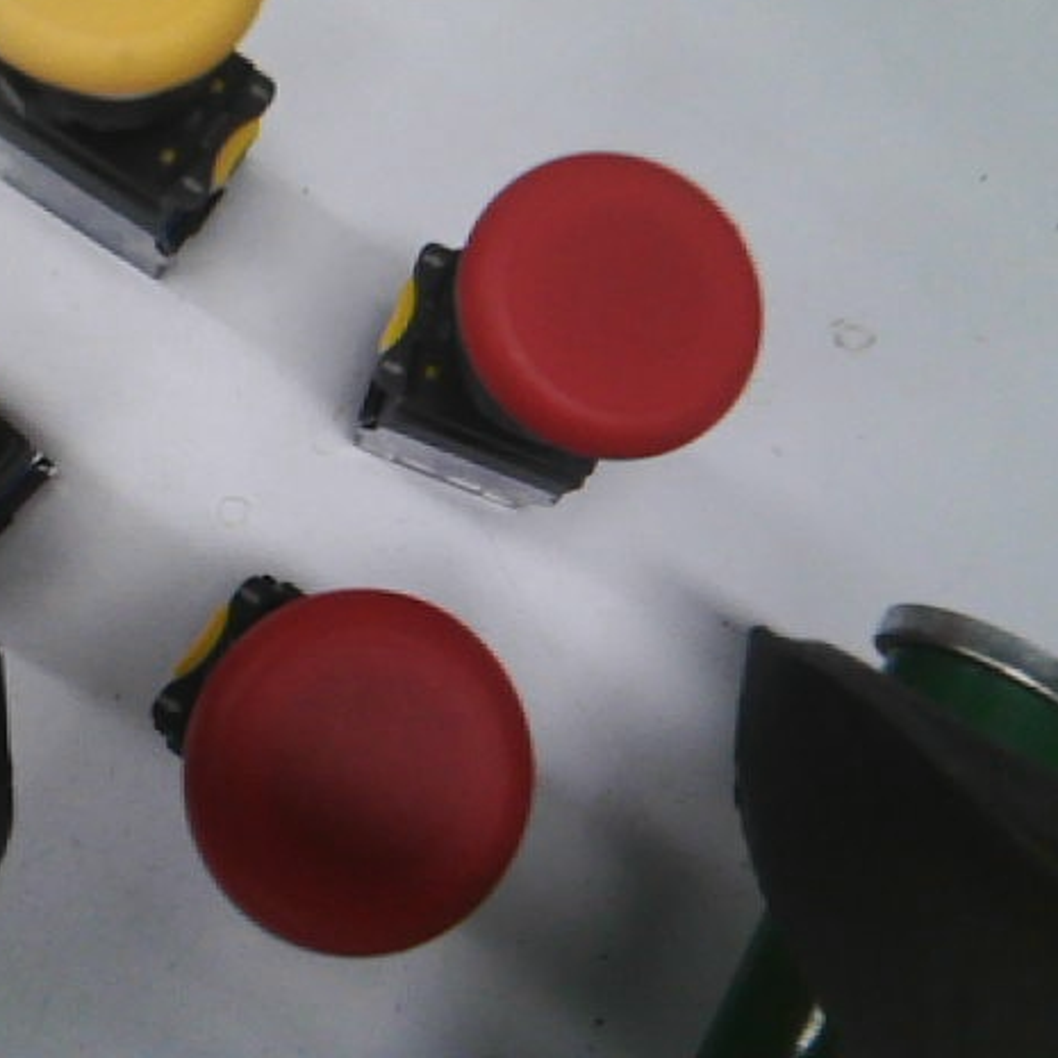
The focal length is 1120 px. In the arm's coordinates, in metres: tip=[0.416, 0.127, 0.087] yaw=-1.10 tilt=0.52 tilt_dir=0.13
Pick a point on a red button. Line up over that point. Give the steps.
Red button: at (358, 751)
Where the gripper would land: (360, 778)
Gap right in the image ≈ -0.001 m
Gap up in the image ≈ 0.003 m
Image right, in the arm's axes = (cos(yaw), sin(yaw)) = (cos(-1.10), sin(-1.10)) = (0.454, -0.891)
Image up, in the arm's axes = (-sin(yaw), cos(yaw)) = (0.891, 0.454)
Move = gap right × image right + gap up × image up = -0.001 × (0.454, -0.891) + 0.003 × (0.891, 0.454) = (0.002, 0.002) m
Target = tip + move = (0.416, 0.127) + (0.002, 0.002) = (0.418, 0.129) m
Distance to move = √(0.002² + 0.002²) = 0.003 m
Lined up already (within 0.02 m)? 0.003 < 0.02, so yes
